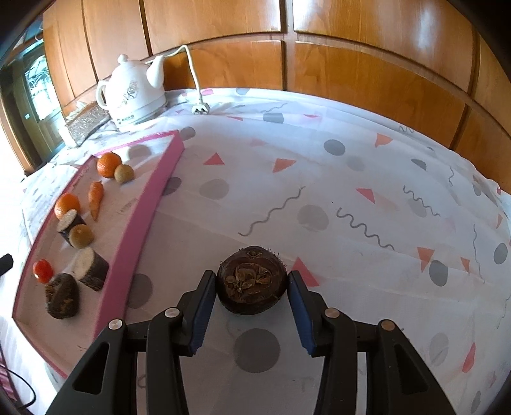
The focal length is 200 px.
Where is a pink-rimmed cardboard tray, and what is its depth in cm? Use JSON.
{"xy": [128, 206], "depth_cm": 18.9}
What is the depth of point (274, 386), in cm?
9.2
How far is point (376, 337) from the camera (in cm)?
6.0
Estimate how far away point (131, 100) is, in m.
0.311
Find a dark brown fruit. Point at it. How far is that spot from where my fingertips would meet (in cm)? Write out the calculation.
Where the fingertips would meet: at (252, 276), depth ≈ 12.9 cm
Dark brown fruit: at (252, 277), depth ≈ 11.0 cm
Forward = object depth - fingertip depth = 11.0 - 12.9 = -1.9 cm
Right of the fingertips ≈ 0.0 cm
Down from the fingertips ≈ -0.5 cm
Distance = √(forward² + right² + down²) = √((-1.9)² + 0.0² + (-0.5)²) = 2.0 cm
